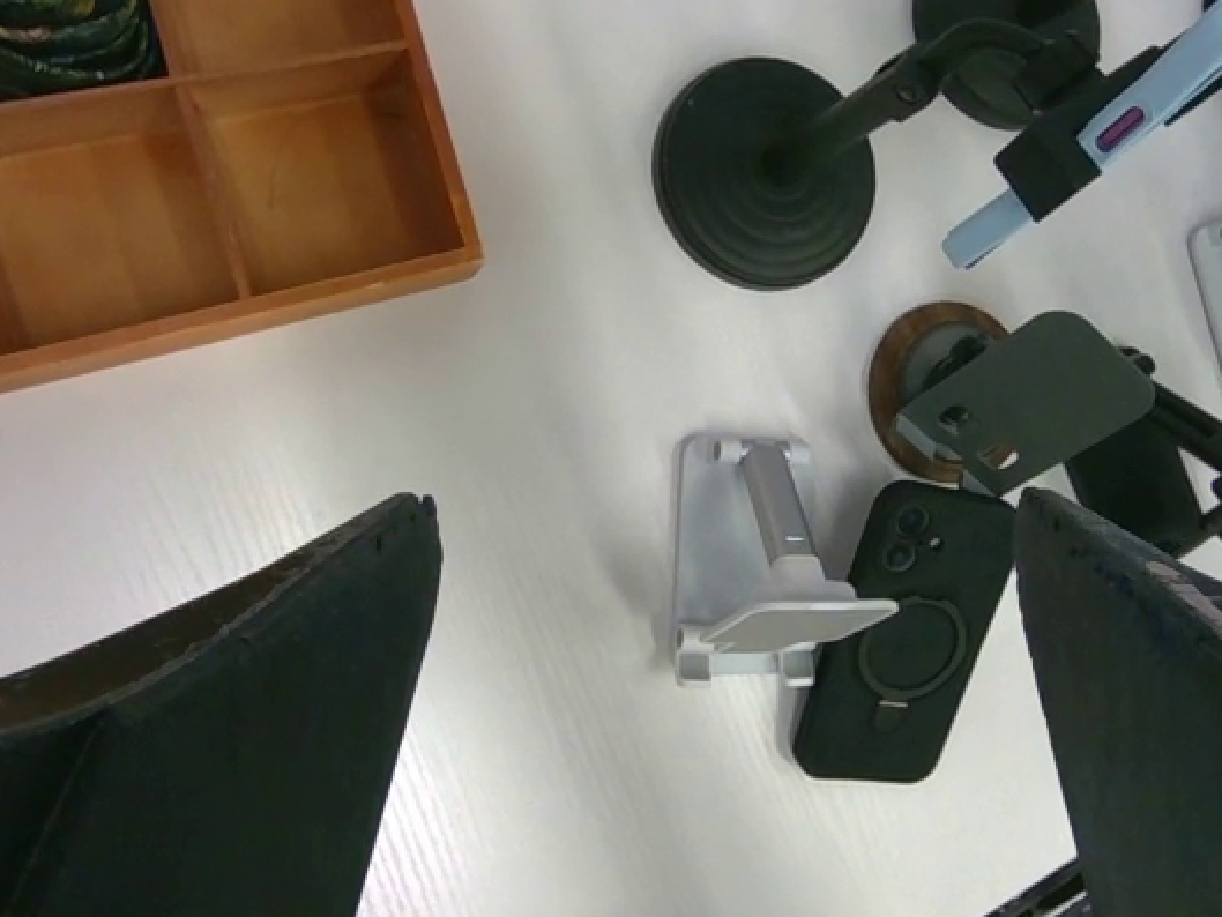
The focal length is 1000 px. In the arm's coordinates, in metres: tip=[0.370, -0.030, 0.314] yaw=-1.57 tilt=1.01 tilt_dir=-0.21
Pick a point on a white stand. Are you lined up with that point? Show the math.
White stand: at (756, 604)
Spot straight below the gripper: (509, 489)
Offset right in the picture: about 0.083 m
Offset up in the picture: about -0.043 m
Picture right, in the arm's axes = (cos(yaw), sin(yaw)) = (cos(-1.57), sin(-1.57)) = (0.001, -1.000)
Picture up, in the arm's axes = (-sin(yaw), cos(yaw)) = (1.000, 0.001)
Move = offset right * picture right + offset up * picture up = 0.083 * (0.001, -1.000) + (-0.043) * (1.000, 0.001) = (-0.043, -0.083) m
New position = tip + move = (0.370, -0.030) + (-0.043, -0.083) = (0.327, -0.113) m
Length of the move = sqrt((-0.043)^2 + (-0.083)^2) = 0.093 m
Lined up (within 0.02 m)? 0.093 >= 0.02, so no
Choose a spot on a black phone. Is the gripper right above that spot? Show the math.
Black phone: at (932, 557)
Spot straight below the gripper: (509, 489)
Offset right in the picture: about 0.184 m
Offset up in the picture: about -0.033 m
Picture right, in the arm's axes = (cos(yaw), sin(yaw)) = (cos(-1.57), sin(-1.57)) = (0.001, -1.000)
Picture up, in the arm's axes = (-sin(yaw), cos(yaw)) = (1.000, 0.001)
Move = offset right * picture right + offset up * picture up = 0.184 * (0.001, -1.000) + (-0.033) * (1.000, 0.001) = (-0.033, -0.184) m
New position = tip + move = (0.370, -0.030) + (-0.033, -0.184) = (0.337, -0.214) m
Length of the move = sqrt((-0.033)^2 + (-0.184)^2) = 0.187 m
Lined up (within 0.02 m)? 0.187 >= 0.02, so no
